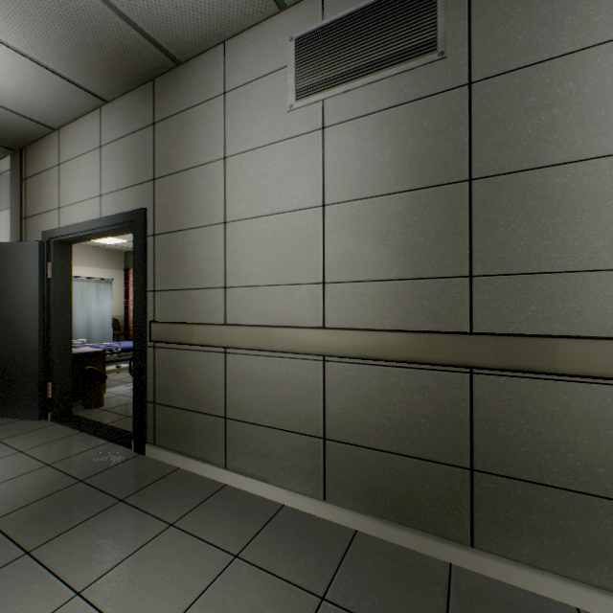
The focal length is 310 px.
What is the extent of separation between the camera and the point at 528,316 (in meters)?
1.44

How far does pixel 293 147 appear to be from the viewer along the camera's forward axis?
2.03 meters

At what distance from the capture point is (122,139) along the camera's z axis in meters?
2.90

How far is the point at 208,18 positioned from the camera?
6.90 ft

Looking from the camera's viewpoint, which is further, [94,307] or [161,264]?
[94,307]

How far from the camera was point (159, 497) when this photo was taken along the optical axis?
2.11 meters

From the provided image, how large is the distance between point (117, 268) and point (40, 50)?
382 inches

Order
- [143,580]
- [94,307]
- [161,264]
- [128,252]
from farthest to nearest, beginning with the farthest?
[128,252]
[94,307]
[161,264]
[143,580]

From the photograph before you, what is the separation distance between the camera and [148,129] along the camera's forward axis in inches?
107

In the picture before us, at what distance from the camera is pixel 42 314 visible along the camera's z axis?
3.48 metres

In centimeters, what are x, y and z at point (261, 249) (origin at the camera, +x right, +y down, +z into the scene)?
(-31, -40, 215)

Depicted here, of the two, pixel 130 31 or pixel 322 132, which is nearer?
pixel 322 132

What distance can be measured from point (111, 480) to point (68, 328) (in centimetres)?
216

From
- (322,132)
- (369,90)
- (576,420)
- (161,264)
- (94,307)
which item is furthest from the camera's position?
(94,307)

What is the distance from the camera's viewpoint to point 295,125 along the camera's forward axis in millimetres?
2023

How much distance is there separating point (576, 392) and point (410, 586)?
1.18 metres

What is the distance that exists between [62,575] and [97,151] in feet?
11.2

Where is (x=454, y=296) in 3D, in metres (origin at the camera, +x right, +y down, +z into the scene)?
(0.76, -0.05, 1.58)

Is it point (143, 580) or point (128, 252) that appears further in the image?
point (128, 252)

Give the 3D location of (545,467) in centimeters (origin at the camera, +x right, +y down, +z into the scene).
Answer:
(110, 74, 141)

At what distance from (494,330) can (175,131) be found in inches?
109

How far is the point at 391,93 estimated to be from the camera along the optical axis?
1.73 metres

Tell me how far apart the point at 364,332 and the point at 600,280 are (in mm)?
1063
